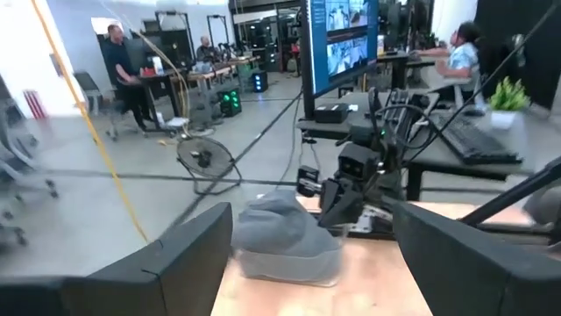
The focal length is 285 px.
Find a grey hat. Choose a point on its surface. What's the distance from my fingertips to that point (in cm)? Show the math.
Where the fingertips would meet: at (309, 210), depth ≈ 11.0 cm
Grey hat: at (280, 237), depth ≈ 58.3 cm
Forward = object depth − fingertip depth = 58.3 − 11.0 = 47.3 cm
Right of the fingertips ≈ -1.4 cm
Down from the fingertips ≈ 13.8 cm
Total distance = √(forward² + right² + down²) = √(47.3² + (-1.4)² + 13.8²) = 49.3 cm
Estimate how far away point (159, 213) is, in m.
2.50
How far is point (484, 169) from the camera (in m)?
0.83
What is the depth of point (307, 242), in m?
0.60
